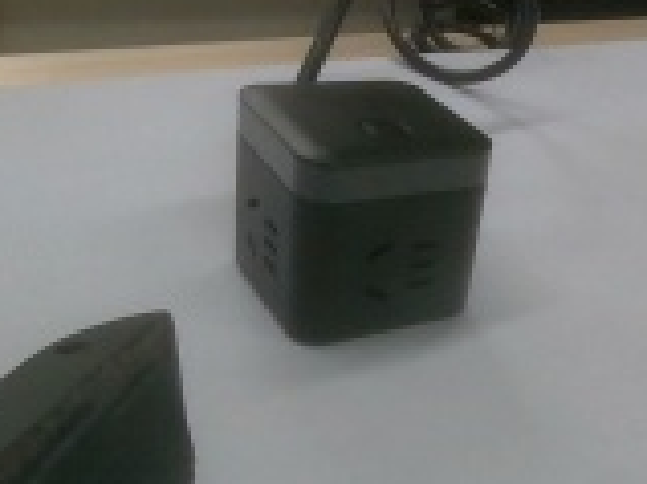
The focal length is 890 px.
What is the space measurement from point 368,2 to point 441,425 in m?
1.725

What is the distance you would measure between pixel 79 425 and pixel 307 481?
147 millimetres

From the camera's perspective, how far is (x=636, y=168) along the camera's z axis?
0.392 metres

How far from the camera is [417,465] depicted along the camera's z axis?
0.216 m

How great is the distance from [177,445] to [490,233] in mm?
253

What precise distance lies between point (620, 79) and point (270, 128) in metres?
0.323

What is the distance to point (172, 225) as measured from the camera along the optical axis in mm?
313

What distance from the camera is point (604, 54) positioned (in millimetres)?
540

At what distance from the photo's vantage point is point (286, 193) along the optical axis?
242 mm

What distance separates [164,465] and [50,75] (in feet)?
1.416

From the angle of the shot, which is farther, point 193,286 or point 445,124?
point 193,286

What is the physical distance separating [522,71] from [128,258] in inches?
11.19

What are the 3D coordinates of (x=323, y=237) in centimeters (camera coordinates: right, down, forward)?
(0.1, -0.1, 24.0)

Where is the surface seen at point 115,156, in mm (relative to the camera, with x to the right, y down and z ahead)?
(-75, -32, 357)

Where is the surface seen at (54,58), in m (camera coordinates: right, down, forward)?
(-0.137, -0.095, 0.508)

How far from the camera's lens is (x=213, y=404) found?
232mm

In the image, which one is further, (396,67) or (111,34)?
(111,34)

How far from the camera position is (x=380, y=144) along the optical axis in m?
0.240

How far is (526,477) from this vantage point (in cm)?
21.3

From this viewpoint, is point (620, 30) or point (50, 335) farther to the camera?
point (620, 30)

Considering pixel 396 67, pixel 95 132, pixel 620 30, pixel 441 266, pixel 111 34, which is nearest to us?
pixel 441 266

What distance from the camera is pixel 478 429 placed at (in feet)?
0.749

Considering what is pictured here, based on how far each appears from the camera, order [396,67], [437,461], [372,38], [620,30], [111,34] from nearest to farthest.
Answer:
[437,461] < [396,67] < [372,38] < [620,30] < [111,34]
